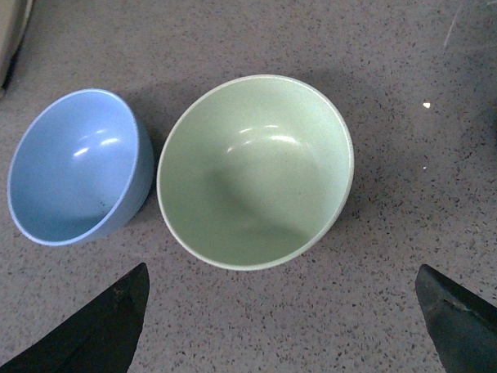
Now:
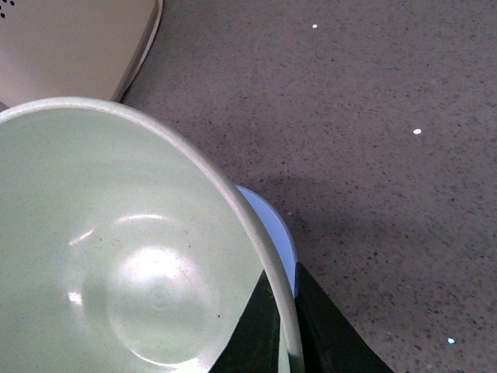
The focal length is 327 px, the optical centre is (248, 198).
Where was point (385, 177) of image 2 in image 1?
[225, 61]
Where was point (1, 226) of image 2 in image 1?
out of view
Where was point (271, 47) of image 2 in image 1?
out of view
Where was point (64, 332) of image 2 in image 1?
out of view
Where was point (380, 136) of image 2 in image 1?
[220, 29]
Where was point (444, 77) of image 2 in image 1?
out of view
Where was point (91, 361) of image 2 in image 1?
out of view
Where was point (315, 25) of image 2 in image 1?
out of view
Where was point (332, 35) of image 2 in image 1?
out of view
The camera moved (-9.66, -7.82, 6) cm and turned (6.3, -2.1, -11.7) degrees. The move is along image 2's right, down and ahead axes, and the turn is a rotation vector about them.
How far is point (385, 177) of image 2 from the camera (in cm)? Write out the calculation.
Same point in image 1: (225, 61)
Lens distortion: small
With the camera's turn undone = (225, 61) rotated by (-6.3, 2.1, 11.7) degrees = (261, 101)
Parallax in x = 261 − 385 = -124 px
Pixels from centre = 261 − 248 = 13 px
Depth = (focal length × move right − pixels from centre × move ahead) ÷ parallax = (327 × (-9.66) − 13 × 6) ÷ (-124) = (-3158.82 − 78) ÷ (-124) = -3236.82 ÷ (-124) = 26.1 cm
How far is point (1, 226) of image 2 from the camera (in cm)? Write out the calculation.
Same point in image 1: out of view, so can't triangulate
Estimated depth ≈ 13.3 cm
